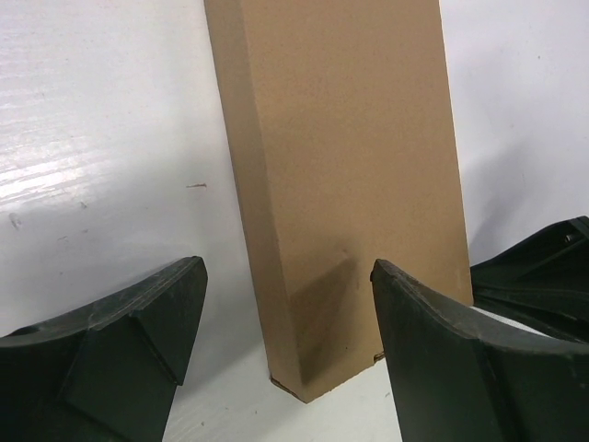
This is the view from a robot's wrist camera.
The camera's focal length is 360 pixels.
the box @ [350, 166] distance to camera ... 160 mm.
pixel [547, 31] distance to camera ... 356 mm.
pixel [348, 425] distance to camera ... 197 mm.
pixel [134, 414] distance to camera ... 91 mm.
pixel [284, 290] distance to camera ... 142 mm.
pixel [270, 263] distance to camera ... 147 mm.
